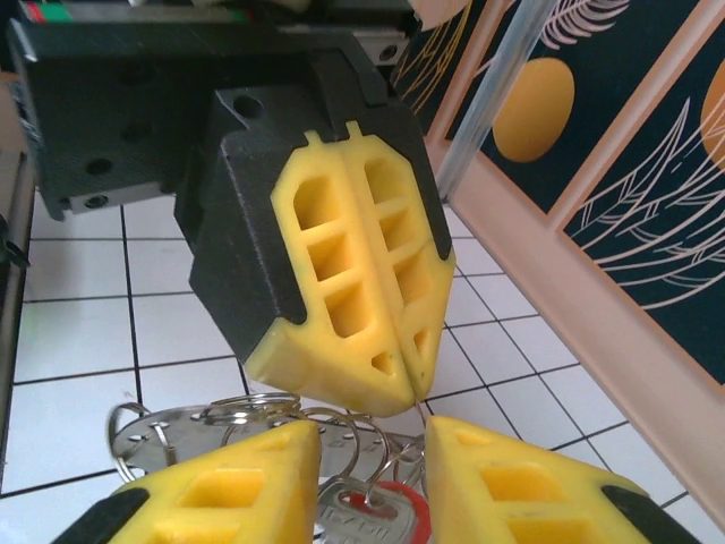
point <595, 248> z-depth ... 70 cm.
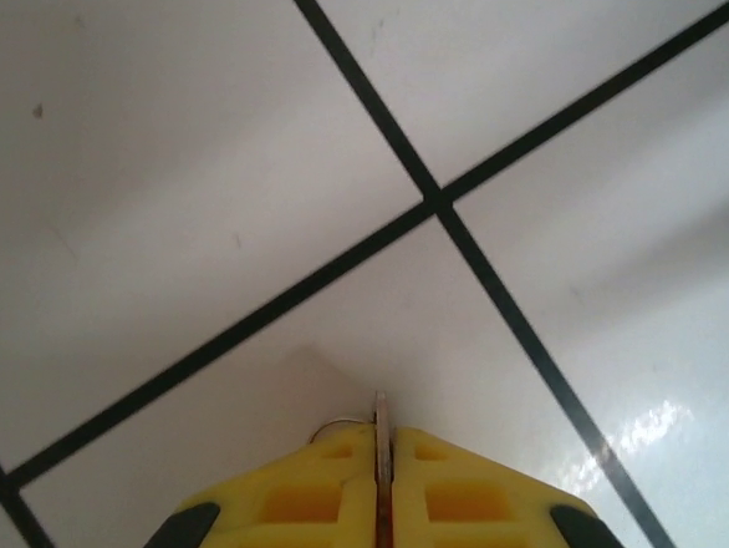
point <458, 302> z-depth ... 10 cm.
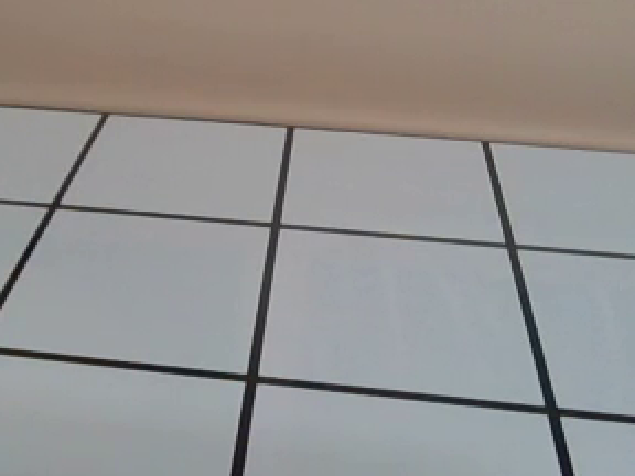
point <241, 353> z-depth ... 31 cm.
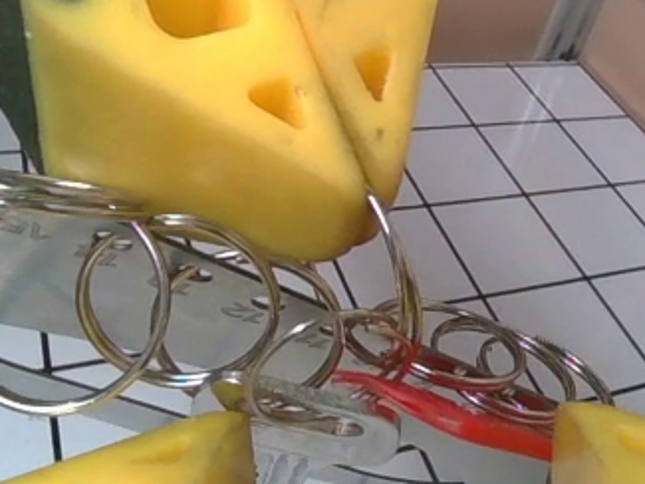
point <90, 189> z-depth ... 9 cm.
